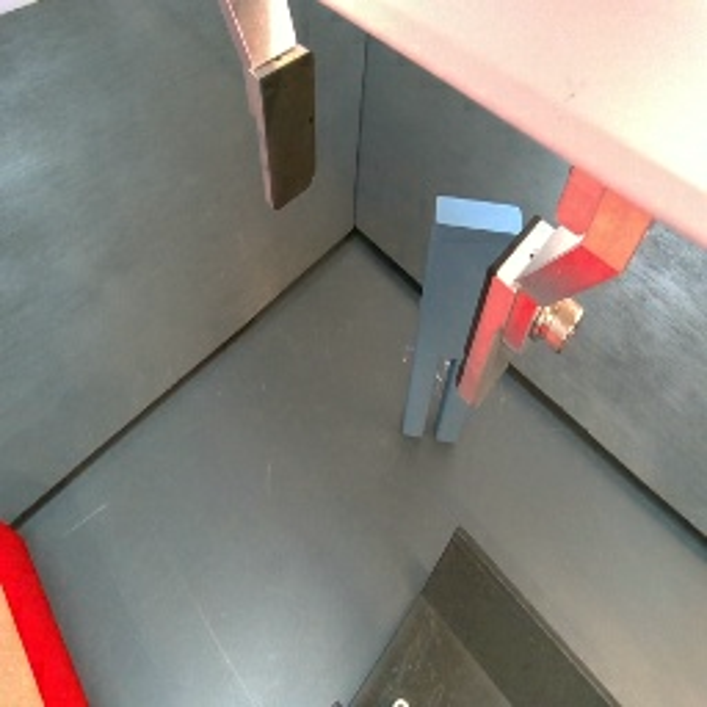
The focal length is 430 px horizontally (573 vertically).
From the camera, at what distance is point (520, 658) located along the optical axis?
0.231 m

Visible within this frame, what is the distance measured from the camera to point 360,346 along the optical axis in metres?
0.355

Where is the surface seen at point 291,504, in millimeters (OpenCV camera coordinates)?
(-36, 75, 294)

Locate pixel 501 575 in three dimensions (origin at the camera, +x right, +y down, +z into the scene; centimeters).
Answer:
(8.6, 9.1, 23.8)

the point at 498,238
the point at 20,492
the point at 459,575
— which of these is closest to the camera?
the point at 498,238

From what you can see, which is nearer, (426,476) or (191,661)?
(191,661)

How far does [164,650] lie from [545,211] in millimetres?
341

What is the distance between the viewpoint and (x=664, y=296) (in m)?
0.287

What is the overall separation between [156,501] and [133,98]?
0.705 feet

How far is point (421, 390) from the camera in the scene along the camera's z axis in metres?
0.282

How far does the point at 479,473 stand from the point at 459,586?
2.89 inches

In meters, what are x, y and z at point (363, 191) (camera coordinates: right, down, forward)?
(0.017, -0.115, 0.402)

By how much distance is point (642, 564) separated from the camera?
0.275 metres

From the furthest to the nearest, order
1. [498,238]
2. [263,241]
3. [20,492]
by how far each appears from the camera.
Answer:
1. [263,241]
2. [20,492]
3. [498,238]

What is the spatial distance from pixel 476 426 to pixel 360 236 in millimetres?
178

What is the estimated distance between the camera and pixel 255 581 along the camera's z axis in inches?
10.65

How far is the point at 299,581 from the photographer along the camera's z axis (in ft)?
0.888

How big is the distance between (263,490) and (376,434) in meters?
0.086

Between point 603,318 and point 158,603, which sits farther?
point 603,318

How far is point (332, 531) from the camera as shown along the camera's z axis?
11.23 inches

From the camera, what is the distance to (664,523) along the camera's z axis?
287mm

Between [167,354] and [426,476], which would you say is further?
[167,354]

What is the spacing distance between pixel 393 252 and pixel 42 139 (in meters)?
0.265
